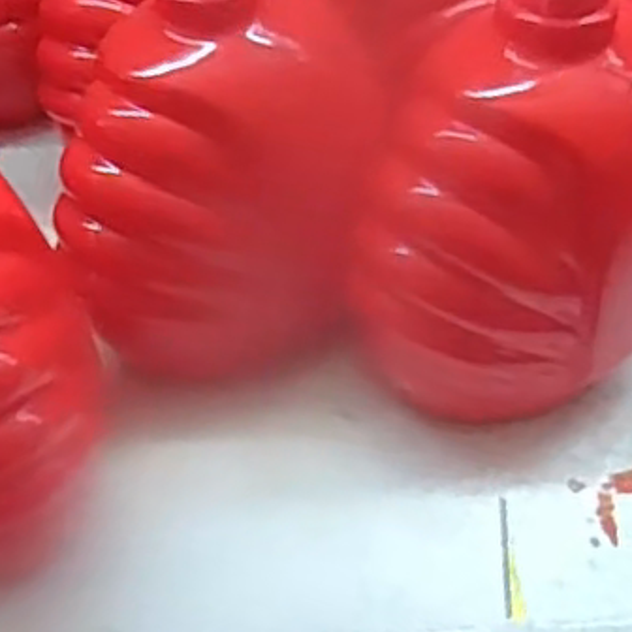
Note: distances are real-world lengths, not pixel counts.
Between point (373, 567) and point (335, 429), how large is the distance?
0.162ft

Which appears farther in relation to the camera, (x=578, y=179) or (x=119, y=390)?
(x=119, y=390)

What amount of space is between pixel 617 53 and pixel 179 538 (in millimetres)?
204

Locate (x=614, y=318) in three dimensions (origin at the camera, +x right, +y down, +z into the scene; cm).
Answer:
(9.5, 0.0, 36.8)

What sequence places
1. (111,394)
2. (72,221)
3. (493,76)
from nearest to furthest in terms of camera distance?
(493,76) → (72,221) → (111,394)

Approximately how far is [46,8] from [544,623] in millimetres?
278

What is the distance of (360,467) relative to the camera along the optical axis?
371 mm

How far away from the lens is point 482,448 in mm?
376

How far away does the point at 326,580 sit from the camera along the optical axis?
0.347 meters

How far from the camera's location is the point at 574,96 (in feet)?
1.061

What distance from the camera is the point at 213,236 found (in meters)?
0.350

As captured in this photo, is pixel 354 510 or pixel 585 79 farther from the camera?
pixel 354 510

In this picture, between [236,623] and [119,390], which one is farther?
[119,390]

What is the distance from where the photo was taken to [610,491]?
36.7cm

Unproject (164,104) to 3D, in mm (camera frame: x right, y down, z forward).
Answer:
(-46, -64, 329)

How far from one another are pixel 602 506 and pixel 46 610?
17.6 cm

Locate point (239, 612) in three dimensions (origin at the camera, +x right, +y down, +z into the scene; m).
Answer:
(-0.023, 0.088, 0.341)

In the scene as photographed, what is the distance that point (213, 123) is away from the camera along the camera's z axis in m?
0.333

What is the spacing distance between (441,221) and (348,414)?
0.278ft

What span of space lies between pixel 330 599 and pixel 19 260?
13.8cm

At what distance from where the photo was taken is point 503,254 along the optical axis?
1.109 feet

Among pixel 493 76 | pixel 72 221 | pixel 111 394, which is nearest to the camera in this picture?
pixel 493 76

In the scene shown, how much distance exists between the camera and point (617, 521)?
36.0cm
